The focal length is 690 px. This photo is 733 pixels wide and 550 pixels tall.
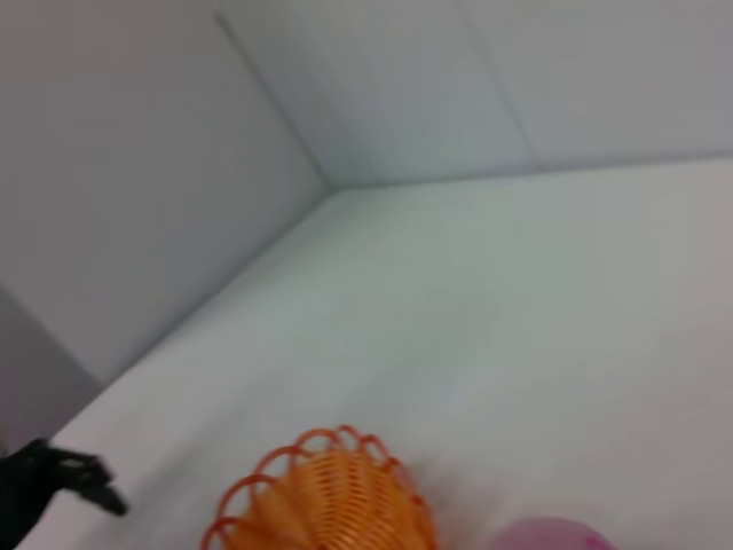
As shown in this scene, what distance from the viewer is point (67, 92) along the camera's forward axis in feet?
2.65

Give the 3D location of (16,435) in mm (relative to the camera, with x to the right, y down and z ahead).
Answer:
(-550, 245, 1077)

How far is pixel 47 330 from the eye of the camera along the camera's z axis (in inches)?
32.24

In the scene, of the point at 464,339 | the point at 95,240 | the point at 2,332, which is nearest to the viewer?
the point at 464,339

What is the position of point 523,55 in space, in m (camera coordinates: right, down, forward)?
(0.123, -0.181, 0.572)

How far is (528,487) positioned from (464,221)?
0.34 m

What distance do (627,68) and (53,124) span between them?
0.62 meters

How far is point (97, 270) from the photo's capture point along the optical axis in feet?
2.75

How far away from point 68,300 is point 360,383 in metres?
0.47

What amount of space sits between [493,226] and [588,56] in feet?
0.52

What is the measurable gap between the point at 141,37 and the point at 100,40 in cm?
4.8

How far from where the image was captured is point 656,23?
469 millimetres

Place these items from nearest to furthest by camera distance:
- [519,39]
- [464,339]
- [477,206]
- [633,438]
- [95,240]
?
1. [633,438]
2. [464,339]
3. [519,39]
4. [477,206]
5. [95,240]

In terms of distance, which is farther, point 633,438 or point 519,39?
point 519,39

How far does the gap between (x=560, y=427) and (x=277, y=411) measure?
0.26 meters

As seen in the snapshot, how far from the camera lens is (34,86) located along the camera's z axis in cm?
79.0

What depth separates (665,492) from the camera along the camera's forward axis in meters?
0.30

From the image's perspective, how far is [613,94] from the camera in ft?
1.75

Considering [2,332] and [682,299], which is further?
[2,332]

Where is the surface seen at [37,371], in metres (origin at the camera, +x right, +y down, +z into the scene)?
(-0.519, 0.147, 1.079)

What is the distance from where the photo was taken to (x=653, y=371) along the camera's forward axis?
1.184 feet

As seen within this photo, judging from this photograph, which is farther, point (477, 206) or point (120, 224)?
point (120, 224)

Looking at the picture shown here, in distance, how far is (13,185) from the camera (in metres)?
0.79
